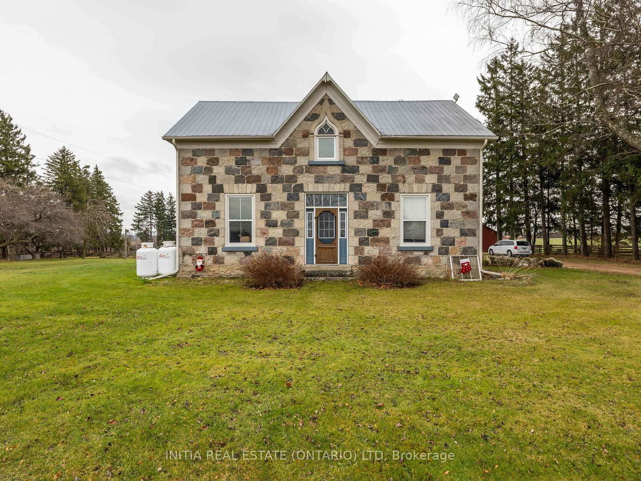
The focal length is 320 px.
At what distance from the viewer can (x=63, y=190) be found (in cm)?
3863

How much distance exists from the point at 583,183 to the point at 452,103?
1534cm

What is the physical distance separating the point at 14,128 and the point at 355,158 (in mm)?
43624

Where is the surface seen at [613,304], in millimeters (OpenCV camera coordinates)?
(7294, 1582, 8211)

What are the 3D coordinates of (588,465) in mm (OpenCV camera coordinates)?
(2036, 1717, 2502)

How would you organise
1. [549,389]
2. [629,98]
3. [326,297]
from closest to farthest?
[549,389] → [326,297] → [629,98]

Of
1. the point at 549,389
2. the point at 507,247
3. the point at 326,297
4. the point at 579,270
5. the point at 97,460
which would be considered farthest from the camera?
the point at 507,247

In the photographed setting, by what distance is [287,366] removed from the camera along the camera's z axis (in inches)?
163

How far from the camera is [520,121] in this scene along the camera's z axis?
2639cm

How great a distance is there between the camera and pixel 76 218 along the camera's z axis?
90.3 feet

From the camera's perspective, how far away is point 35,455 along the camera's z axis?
96.3 inches

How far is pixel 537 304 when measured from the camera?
811 cm

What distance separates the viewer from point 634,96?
9736 millimetres

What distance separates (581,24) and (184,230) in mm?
14839

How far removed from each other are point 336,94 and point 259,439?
11.6 meters

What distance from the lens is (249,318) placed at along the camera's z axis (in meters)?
6.53

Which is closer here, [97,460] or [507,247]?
[97,460]

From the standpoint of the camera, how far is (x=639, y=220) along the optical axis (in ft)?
78.3

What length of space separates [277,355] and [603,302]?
8.78 m

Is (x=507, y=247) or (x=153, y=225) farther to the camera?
(x=153, y=225)

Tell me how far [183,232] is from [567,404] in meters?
11.6

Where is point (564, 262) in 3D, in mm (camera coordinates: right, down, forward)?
(16968, 1527, 22801)

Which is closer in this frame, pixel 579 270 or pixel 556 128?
pixel 556 128
